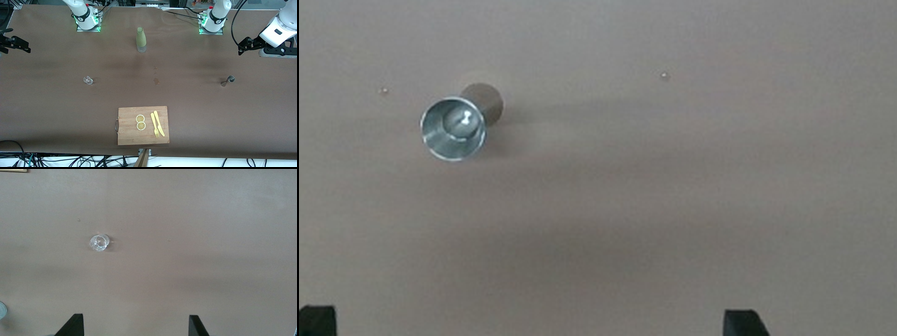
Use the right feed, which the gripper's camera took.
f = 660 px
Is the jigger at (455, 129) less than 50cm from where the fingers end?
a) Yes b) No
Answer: a)
